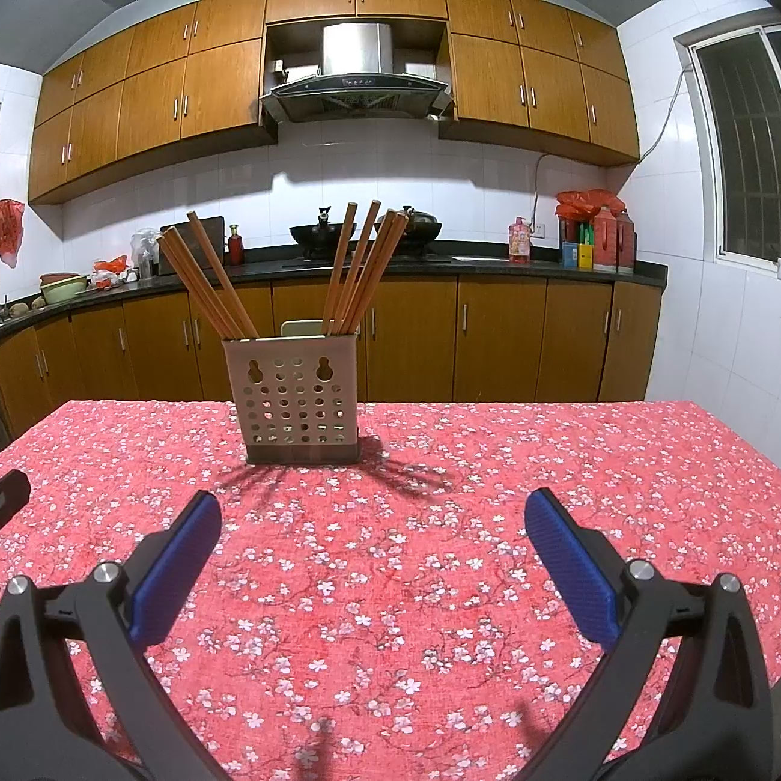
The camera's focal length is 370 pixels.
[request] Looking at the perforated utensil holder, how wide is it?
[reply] Roughly 0.128 m.
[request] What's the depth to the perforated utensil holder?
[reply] Roughly 0.358 m.
